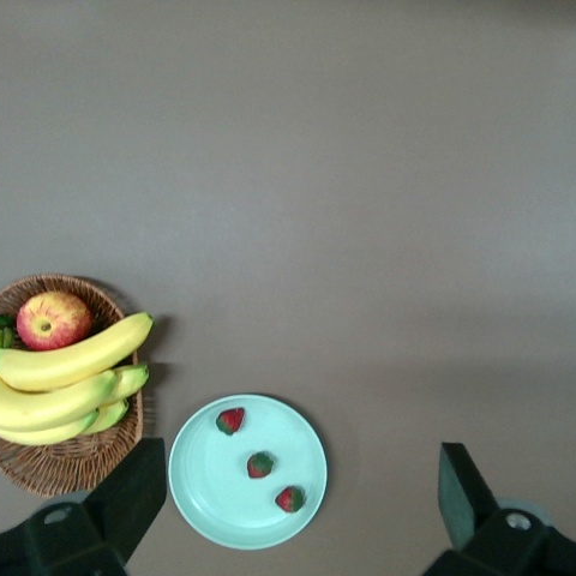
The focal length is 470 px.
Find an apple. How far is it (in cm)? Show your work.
Pixel: (55, 321)
Opposite edges: (44, 292), (62, 347)
Size in pixels = √((62 - 44)² + (347 - 292)²) = 58 px
Actual size ≈ 6.7 cm
Depth = focal length × actual size / size in pixels = 470 × 6.7 / 58 = 54.3 cm
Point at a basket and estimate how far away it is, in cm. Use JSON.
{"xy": [65, 455], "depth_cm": 59.5}
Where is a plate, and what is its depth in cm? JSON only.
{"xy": [209, 499], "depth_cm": 60.4}
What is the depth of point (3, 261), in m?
0.590
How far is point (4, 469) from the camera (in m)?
0.570
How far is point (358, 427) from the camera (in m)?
0.604
